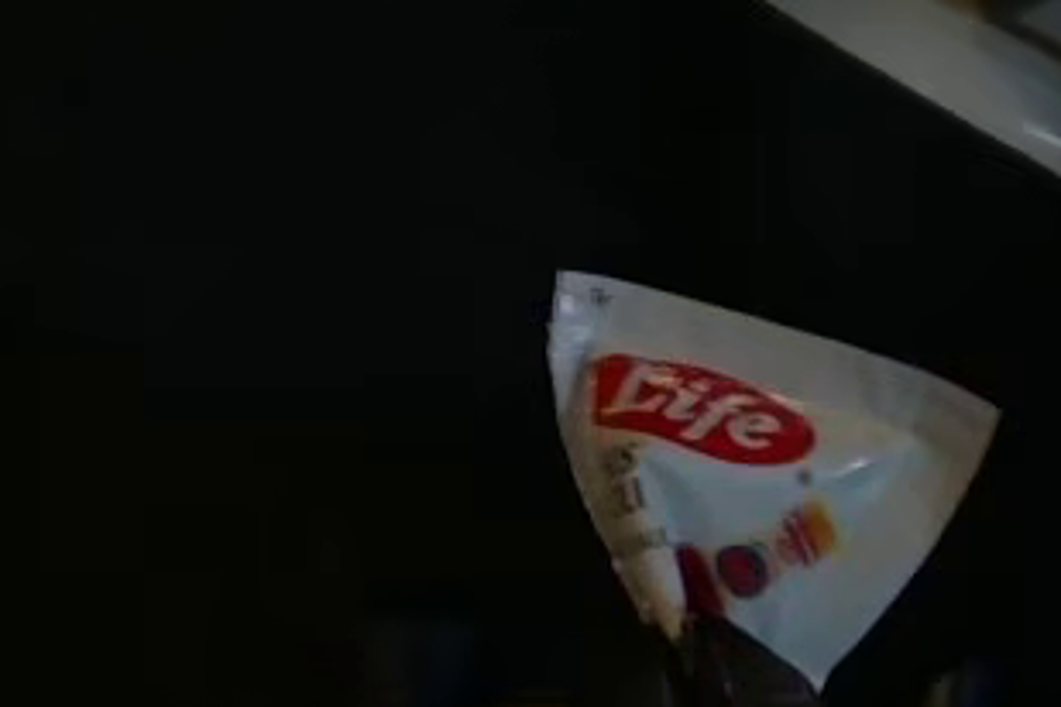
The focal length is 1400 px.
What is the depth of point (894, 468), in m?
0.127
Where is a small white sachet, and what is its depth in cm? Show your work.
Position in the image: (753, 475)
Endpoints: (558, 418), (933, 551)
Size in the image = sqrt((933 - 558)^2 + (551 - 418)^2) = 398 px
Physical size ≈ 3.6 cm
Depth = focal length * physical size / size in the image = 1400 * 3.6 / 398 = 12.7 cm
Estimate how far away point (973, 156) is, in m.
0.613
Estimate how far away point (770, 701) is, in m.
0.092
